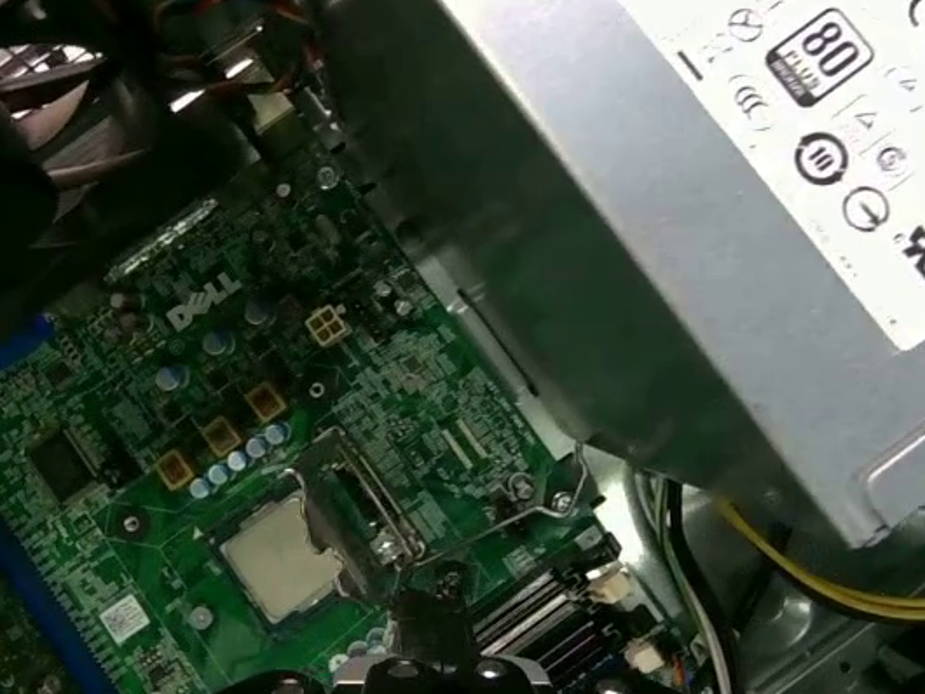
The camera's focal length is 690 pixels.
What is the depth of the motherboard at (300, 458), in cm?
21.8
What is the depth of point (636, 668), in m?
0.20
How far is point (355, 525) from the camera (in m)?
0.22
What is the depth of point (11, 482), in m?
0.23
